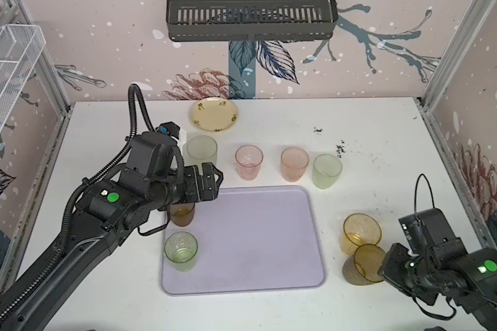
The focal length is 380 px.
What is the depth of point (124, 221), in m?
0.52
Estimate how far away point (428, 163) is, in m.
1.08
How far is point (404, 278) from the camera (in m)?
0.66
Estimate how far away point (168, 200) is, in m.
0.63
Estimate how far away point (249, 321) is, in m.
0.84
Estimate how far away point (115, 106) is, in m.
1.23
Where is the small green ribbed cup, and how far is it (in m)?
(180, 247), 0.907 m
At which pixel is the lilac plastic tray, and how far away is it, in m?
(267, 238), 0.937 m
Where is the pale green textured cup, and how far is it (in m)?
(327, 166), 0.997 m
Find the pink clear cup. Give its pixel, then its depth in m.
(249, 157), 1.047 m
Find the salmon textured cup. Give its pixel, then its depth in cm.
(294, 159), 99.8 cm
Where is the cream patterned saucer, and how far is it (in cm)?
(211, 114), 119.3 cm
